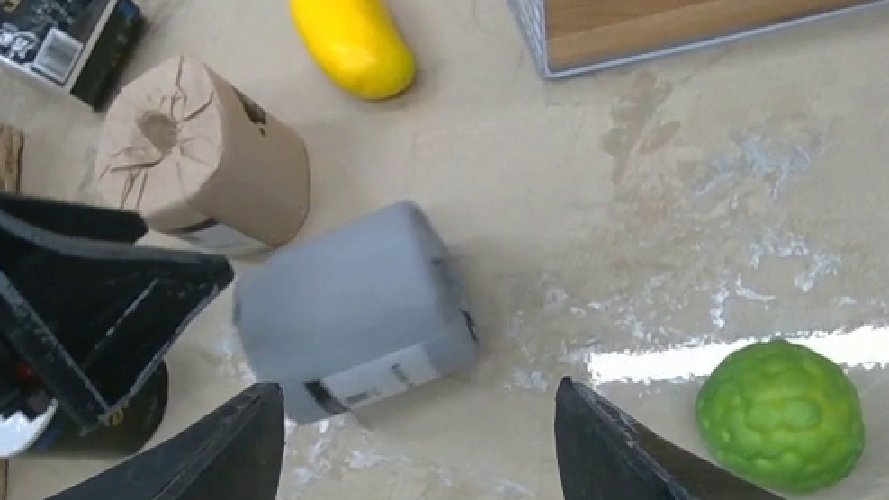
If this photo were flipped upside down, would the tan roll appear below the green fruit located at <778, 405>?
yes

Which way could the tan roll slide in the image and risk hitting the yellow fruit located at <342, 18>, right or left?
right

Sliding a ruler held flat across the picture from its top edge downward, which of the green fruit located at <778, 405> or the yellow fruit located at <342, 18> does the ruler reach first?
the yellow fruit

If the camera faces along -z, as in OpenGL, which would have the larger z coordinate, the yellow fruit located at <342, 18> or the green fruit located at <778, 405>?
the green fruit

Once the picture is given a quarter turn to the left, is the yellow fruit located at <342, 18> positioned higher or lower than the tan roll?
higher

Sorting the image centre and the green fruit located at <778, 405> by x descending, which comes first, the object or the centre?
the object

